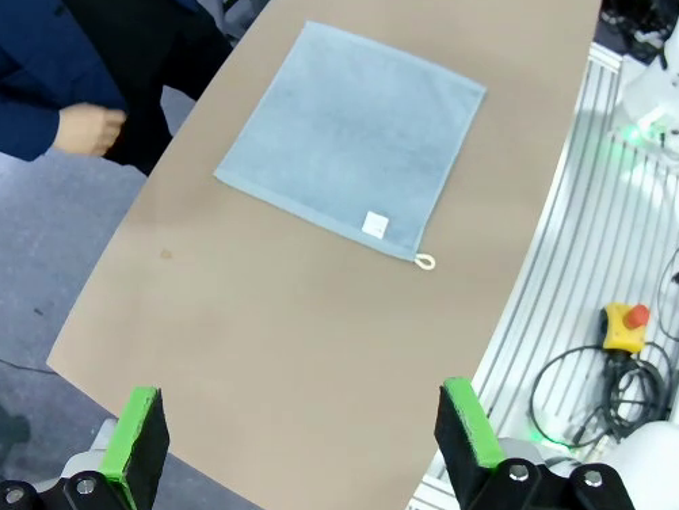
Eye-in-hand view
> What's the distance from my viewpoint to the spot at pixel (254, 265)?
about 72.4 cm
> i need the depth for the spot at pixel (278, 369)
about 68.5 cm
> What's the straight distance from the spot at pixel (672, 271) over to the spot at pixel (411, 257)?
about 59.2 cm
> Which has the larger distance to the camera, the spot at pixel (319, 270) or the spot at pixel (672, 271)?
the spot at pixel (672, 271)
